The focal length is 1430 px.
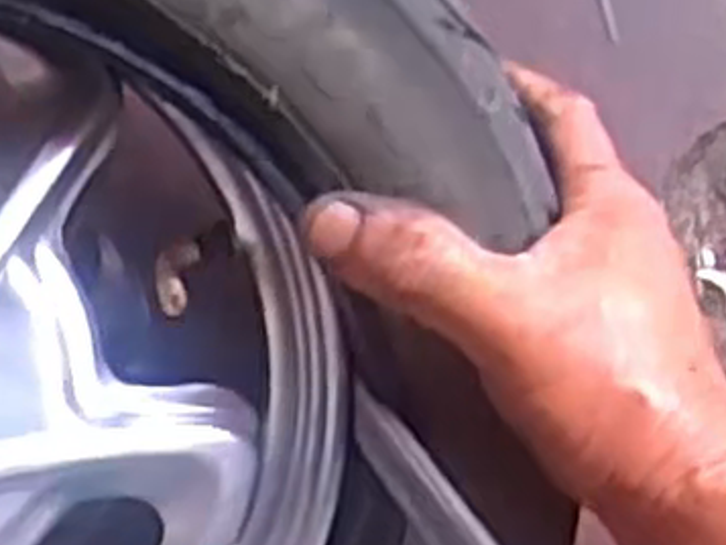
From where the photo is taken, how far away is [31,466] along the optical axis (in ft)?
1.27

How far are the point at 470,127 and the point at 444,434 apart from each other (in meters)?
0.10

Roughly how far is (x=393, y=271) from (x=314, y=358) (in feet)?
0.18

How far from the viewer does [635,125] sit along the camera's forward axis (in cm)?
50.7

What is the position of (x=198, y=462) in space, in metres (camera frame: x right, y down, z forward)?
(-0.047, 0.054, 0.406)

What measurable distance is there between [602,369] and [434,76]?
0.09 m

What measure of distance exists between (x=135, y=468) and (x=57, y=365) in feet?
0.12

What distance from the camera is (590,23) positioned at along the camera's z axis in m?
0.51

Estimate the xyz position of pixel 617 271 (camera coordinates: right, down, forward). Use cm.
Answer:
(6.5, 0.0, 36.5)

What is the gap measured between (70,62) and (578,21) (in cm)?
19.2

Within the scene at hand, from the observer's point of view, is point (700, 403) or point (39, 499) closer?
point (700, 403)

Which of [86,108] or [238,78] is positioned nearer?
[238,78]

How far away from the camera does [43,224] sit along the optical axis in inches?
15.64

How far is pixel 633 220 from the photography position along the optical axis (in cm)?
37.8

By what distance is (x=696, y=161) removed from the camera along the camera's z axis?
52.4 centimetres

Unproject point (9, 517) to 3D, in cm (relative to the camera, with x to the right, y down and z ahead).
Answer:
(-9.7, 6.7, 39.2)

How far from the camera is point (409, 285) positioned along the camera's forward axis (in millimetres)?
358

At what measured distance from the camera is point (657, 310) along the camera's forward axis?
1.199 ft

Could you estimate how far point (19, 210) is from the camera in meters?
0.39

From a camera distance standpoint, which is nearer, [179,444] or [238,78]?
[238,78]

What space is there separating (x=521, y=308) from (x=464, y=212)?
34 millimetres
